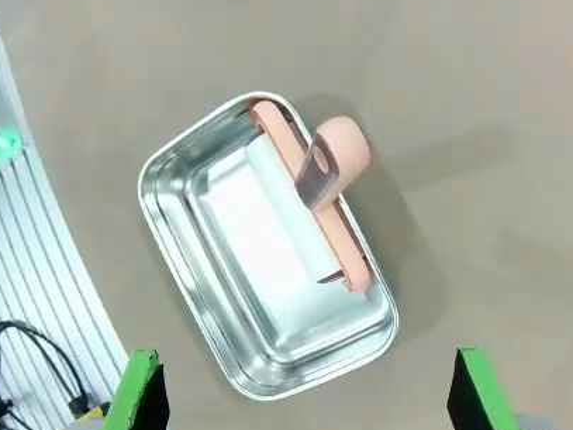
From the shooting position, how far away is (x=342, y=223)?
0.307 metres

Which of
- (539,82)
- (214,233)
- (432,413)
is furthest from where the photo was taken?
(214,233)

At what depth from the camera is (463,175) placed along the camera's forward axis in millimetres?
332

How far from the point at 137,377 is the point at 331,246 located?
0.653 ft

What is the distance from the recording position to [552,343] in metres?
0.318

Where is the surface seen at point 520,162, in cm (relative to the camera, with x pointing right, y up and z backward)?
(15.7, 3.6, -32.0)

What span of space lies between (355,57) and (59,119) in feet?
0.894

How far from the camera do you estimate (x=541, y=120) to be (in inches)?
12.33

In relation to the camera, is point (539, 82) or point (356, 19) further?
point (356, 19)

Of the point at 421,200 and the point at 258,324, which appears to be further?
the point at 258,324

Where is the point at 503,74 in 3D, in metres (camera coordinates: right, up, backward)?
(0.147, 0.098, -0.320)

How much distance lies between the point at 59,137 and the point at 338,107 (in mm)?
258

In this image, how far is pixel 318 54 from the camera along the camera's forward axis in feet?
1.179

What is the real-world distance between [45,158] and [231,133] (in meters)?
0.205

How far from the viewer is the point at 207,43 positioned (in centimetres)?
38.7

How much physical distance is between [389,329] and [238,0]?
0.881ft

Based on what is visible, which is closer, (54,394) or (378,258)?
(378,258)

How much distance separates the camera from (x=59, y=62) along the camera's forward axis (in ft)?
1.426

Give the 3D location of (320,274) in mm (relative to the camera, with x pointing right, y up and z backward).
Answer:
(21, -38, -325)

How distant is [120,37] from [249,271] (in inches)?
9.10

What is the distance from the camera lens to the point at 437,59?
0.334m

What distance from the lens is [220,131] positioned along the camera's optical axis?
34.8 centimetres

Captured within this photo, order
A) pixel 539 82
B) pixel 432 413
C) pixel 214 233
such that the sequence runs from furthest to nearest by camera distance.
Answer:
1. pixel 214 233
2. pixel 432 413
3. pixel 539 82
